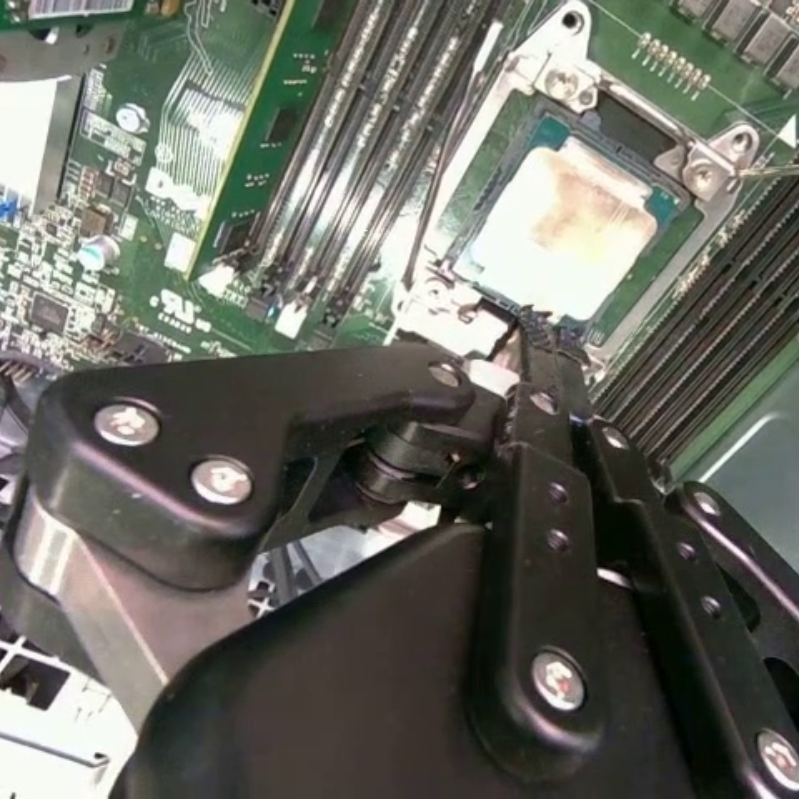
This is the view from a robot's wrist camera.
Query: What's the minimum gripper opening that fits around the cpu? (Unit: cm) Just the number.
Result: 4.3
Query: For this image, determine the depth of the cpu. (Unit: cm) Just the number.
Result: 18.7
